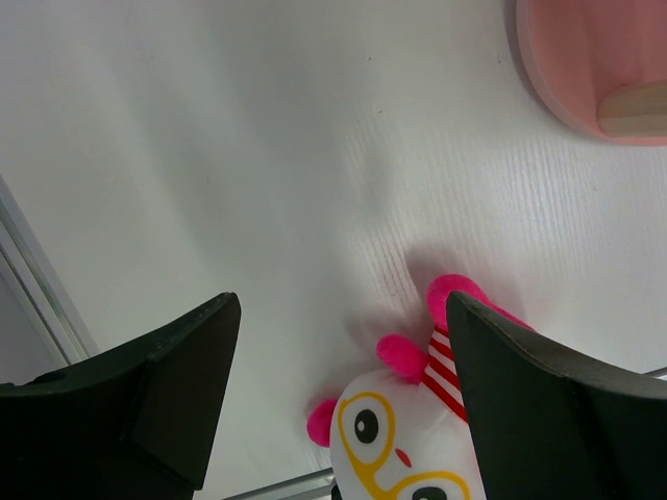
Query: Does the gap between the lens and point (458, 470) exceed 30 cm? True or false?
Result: False
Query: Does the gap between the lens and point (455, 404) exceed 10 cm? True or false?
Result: True
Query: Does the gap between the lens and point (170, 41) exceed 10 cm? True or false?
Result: True
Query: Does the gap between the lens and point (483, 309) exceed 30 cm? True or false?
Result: False
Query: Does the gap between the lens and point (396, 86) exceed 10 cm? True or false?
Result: True
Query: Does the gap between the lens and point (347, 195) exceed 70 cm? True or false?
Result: False
